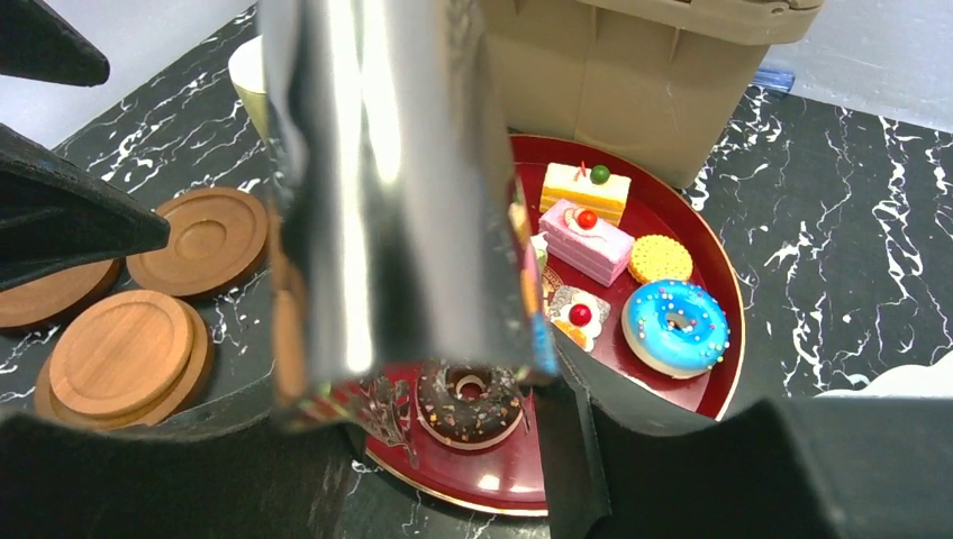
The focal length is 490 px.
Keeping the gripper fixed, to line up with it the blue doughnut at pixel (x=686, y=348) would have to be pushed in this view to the left.
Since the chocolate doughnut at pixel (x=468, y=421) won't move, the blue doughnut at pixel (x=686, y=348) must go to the left in the image to meet it.
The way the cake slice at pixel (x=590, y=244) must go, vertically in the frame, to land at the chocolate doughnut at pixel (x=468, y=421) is down.
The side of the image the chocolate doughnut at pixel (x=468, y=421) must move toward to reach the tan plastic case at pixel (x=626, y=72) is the right.
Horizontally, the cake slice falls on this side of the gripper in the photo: right
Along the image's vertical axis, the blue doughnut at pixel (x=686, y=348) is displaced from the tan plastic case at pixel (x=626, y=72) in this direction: down.
